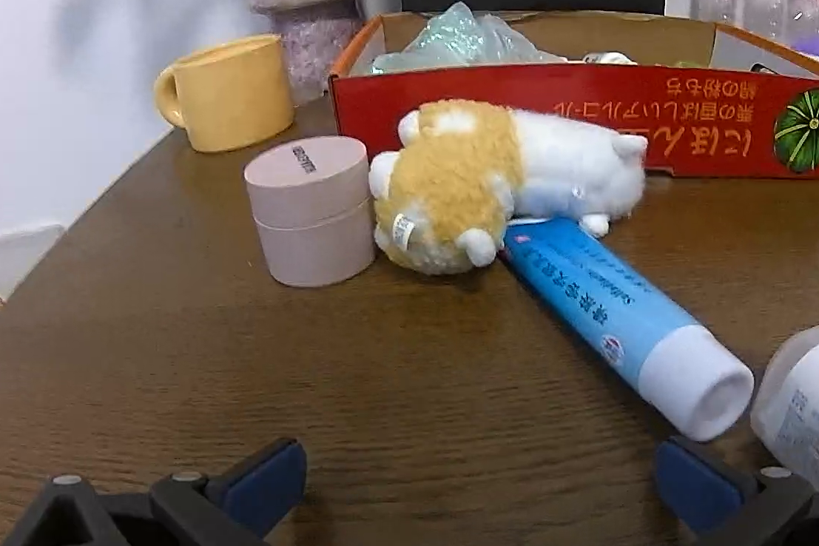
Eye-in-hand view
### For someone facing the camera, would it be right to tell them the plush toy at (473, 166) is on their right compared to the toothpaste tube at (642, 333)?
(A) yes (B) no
A

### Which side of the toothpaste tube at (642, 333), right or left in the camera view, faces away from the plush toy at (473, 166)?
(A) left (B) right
B

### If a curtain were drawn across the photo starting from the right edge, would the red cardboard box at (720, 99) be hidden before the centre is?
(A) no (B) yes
B

